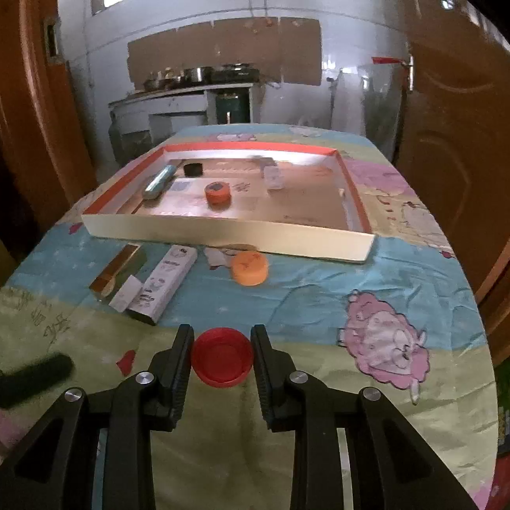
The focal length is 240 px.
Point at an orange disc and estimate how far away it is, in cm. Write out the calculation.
Location: (248, 266)
Opposite edges: (231, 268), (268, 268)
Size in the image = 268 - 231 = 37 px
True size ~ 2.8 cm
Depth = focal length * true size / size in the image = 240 * 2.8 / 37 = 18.2 cm
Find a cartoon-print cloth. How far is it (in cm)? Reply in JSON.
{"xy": [395, 323], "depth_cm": 14.8}
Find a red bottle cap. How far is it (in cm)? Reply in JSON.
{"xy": [223, 356], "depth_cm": 11.3}
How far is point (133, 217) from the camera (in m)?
0.221
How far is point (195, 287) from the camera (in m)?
0.193
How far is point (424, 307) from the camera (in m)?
0.152
